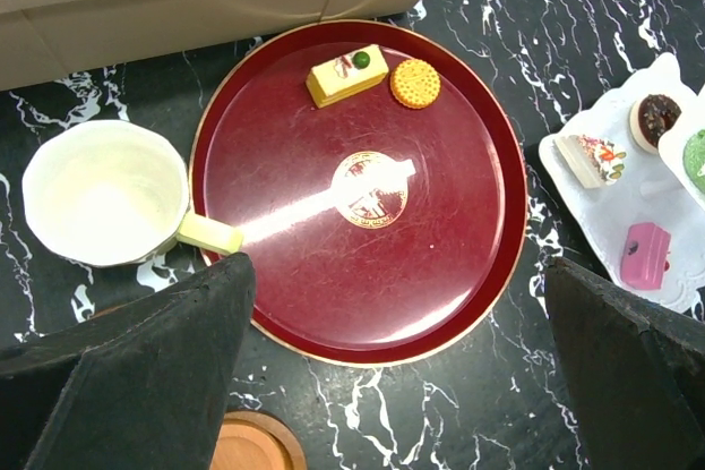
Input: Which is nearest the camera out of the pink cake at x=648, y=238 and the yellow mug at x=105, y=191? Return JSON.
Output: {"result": "yellow mug"}
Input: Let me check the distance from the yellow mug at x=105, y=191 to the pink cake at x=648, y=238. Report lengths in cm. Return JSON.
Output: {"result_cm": 49.4}
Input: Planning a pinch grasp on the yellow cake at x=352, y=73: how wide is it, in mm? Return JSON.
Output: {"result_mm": 32}
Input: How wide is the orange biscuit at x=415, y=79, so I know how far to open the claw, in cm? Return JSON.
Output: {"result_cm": 4.8}
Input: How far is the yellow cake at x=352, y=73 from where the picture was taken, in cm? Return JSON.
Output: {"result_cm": 41.5}
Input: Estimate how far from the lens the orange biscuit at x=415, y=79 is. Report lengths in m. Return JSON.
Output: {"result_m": 0.462}
